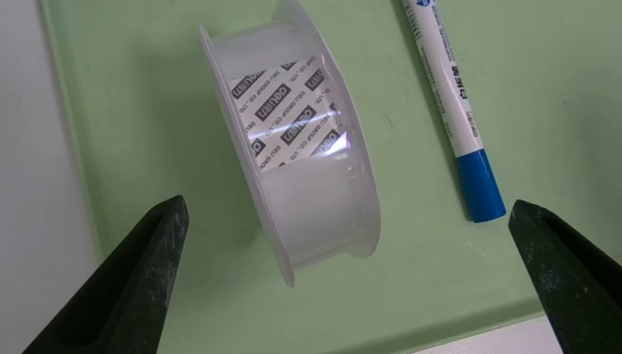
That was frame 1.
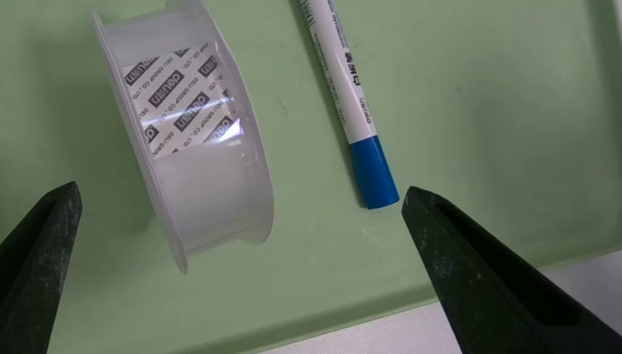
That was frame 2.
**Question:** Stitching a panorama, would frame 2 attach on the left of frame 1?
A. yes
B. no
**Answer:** B

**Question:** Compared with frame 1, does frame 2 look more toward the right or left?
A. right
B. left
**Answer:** A

